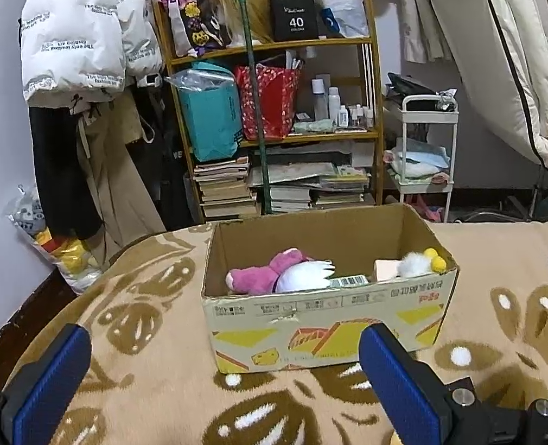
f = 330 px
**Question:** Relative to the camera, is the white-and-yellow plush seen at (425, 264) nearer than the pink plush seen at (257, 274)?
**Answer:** yes

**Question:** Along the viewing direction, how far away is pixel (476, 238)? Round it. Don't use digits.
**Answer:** fifty-two centimetres

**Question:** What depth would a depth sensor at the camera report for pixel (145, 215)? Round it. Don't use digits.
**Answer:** one hundred fourteen centimetres

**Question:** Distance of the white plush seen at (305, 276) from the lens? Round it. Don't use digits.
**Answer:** thirty-one centimetres

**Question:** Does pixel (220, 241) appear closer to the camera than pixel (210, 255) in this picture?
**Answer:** no

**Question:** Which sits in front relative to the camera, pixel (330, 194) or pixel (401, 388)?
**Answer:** pixel (401, 388)

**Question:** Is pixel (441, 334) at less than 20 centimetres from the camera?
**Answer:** no

